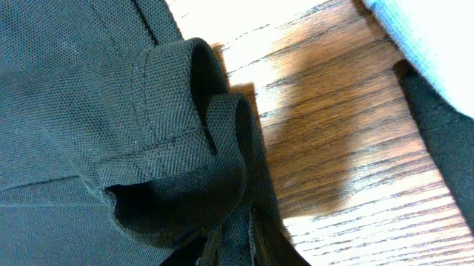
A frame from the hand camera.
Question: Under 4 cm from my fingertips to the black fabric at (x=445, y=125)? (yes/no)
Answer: No.

